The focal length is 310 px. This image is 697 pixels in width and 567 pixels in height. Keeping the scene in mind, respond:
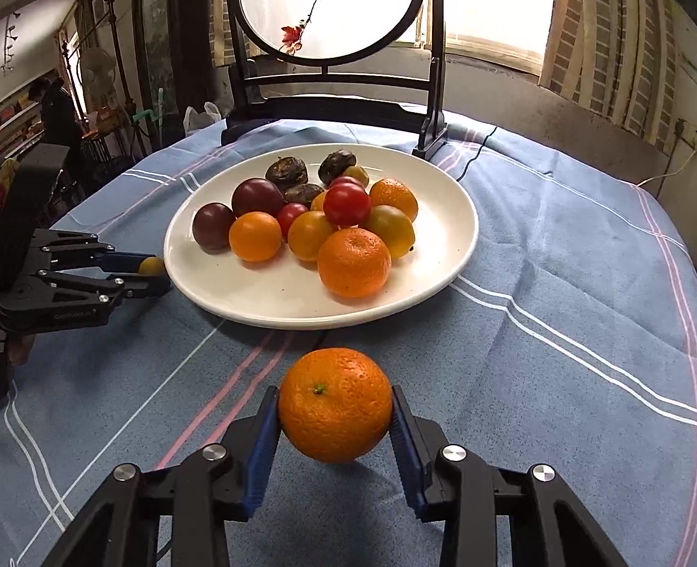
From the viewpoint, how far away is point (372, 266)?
0.181 m

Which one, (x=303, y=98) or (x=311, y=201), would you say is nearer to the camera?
(x=311, y=201)

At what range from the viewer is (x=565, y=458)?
0.402 feet

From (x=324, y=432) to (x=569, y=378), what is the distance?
0.168 meters

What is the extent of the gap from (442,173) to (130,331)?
0.303 meters

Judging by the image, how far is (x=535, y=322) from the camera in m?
0.194

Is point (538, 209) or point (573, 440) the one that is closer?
point (573, 440)

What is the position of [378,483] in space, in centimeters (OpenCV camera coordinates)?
(1.5, 9.3, 12.3)

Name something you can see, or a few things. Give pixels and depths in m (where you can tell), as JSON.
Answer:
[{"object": "tangerine", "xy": [335, 405], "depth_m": 0.096}, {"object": "plate", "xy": [283, 316]}]

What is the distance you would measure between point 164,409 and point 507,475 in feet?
0.586

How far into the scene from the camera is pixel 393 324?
19.4 centimetres

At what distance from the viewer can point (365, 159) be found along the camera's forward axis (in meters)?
0.321

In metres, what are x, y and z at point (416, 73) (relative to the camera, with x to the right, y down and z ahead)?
(0.244, -0.752, 0.898)

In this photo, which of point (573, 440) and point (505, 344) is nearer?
point (573, 440)

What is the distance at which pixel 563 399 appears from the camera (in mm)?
150

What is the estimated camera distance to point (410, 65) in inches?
34.97

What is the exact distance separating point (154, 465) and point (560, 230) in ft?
1.332

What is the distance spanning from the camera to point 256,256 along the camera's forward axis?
217 mm
